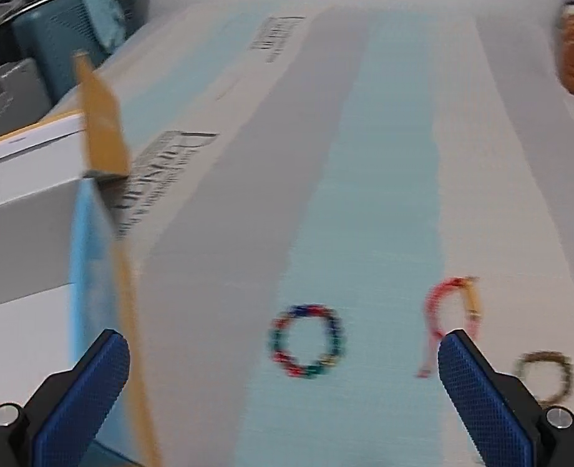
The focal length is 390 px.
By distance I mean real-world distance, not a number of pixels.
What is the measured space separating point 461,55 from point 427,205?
535 millimetres

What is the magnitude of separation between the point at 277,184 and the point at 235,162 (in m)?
0.083

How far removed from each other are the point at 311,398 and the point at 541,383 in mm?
188

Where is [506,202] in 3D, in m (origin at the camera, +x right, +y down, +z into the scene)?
(0.262, -0.036, 0.406)

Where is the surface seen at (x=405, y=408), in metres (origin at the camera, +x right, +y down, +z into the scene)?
(0.087, 0.129, 0.253)

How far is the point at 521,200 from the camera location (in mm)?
407

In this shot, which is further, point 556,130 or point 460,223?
point 556,130

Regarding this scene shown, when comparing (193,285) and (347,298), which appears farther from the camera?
(193,285)

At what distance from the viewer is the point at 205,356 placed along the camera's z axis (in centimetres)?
30.3

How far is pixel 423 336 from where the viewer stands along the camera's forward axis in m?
0.294

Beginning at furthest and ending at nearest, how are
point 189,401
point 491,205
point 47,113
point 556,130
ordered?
point 47,113
point 556,130
point 491,205
point 189,401

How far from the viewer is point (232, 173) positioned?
0.491 metres

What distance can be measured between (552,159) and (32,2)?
4.143 ft

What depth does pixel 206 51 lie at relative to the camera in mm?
851

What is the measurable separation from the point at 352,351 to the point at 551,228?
27.9 centimetres

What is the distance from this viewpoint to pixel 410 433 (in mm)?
239

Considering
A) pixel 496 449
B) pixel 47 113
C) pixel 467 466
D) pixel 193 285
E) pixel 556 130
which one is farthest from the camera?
pixel 47 113

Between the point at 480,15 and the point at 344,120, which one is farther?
the point at 480,15

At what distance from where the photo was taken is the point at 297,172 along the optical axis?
1.579 ft

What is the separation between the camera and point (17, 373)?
0.288 m

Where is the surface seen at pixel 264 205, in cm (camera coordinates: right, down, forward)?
(-2.6, -3.2, 43.6)

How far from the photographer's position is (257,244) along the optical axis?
1.280 feet

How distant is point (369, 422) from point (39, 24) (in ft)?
3.582
